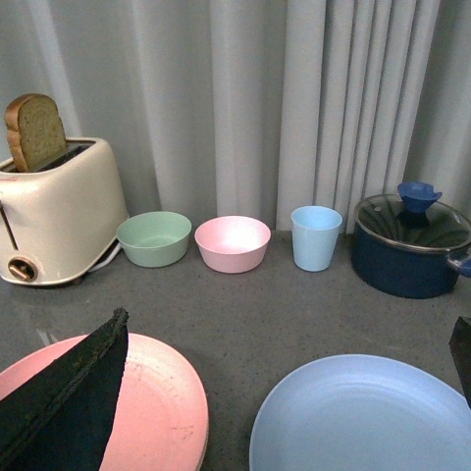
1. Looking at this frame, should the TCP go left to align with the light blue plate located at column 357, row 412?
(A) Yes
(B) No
B
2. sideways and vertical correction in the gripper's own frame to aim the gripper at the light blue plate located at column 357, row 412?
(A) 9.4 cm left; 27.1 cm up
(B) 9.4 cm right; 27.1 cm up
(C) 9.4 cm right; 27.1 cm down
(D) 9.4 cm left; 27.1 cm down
C
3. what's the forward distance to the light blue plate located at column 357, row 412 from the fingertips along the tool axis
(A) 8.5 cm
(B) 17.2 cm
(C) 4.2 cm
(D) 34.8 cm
B
